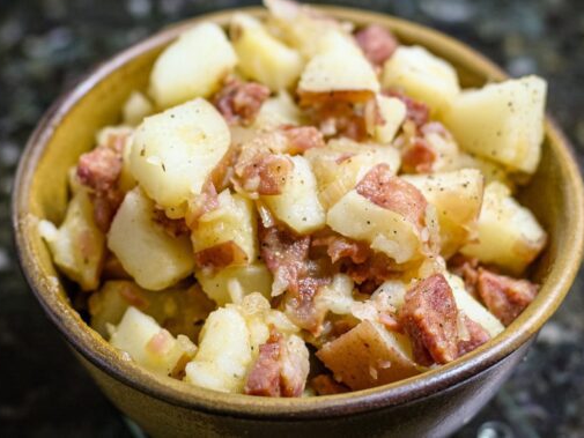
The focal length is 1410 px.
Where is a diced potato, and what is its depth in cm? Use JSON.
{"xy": [383, 228], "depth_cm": 33.8}
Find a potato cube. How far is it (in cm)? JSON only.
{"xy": [178, 151], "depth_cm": 34.8}
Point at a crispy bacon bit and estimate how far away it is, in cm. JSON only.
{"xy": [431, 320], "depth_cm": 32.5}
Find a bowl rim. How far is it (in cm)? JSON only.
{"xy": [298, 403], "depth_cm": 31.5}
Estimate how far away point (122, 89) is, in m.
0.41
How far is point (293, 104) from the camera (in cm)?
38.3
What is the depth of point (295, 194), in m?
0.34
